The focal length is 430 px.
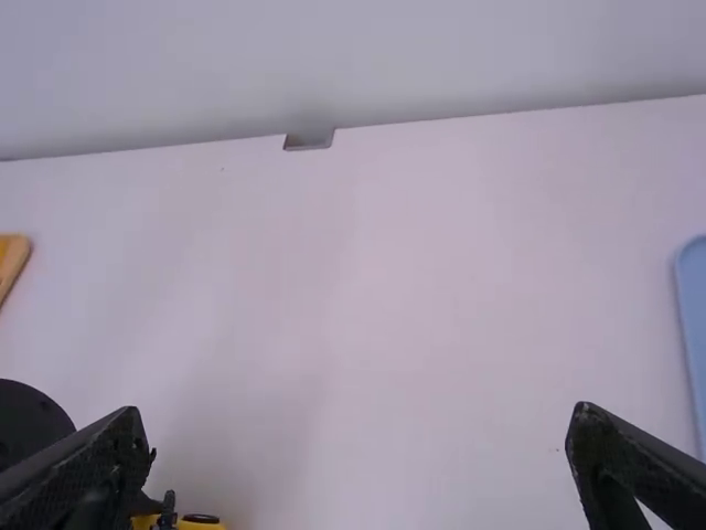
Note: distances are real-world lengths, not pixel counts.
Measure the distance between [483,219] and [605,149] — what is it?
14.2 cm

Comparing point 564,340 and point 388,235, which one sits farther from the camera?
point 388,235

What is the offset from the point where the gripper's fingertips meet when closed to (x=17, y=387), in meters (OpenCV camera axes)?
(-0.167, 0.023, 0.117)

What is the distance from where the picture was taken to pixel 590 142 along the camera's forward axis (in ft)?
1.43

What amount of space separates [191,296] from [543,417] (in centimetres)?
35.7

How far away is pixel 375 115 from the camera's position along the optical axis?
540mm

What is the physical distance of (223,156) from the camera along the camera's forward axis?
0.57 m

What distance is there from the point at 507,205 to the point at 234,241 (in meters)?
0.29

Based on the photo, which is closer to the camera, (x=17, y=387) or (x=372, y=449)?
(x=17, y=387)

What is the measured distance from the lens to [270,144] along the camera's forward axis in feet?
1.83

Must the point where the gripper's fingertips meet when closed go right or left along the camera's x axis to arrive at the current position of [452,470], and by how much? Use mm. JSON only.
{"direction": "right", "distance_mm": 72}

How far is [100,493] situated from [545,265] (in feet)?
1.22

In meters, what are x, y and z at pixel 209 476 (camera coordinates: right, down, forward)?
(-0.123, 0.174, 0.362)

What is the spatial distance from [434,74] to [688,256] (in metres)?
0.31

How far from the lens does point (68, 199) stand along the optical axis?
23.96 inches

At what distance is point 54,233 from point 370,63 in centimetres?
47.0

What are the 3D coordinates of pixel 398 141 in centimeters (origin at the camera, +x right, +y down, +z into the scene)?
(5.2, -14.9, 50.3)

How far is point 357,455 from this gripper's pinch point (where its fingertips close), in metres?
0.27

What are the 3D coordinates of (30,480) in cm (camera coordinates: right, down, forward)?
(-4.8, 3.1, 6.4)

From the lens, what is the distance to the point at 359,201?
0.47m

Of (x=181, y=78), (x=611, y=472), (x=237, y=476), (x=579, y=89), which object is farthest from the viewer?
(x=181, y=78)

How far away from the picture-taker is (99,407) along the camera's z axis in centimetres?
42.4

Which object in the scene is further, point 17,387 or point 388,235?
point 388,235

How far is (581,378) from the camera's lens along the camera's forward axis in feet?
1.08

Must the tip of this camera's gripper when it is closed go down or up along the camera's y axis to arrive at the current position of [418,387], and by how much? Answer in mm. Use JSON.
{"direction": "down", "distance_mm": 61}

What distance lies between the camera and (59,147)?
68.1 cm

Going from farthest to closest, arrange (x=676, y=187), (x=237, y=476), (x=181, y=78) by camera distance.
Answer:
(x=181, y=78) > (x=676, y=187) > (x=237, y=476)
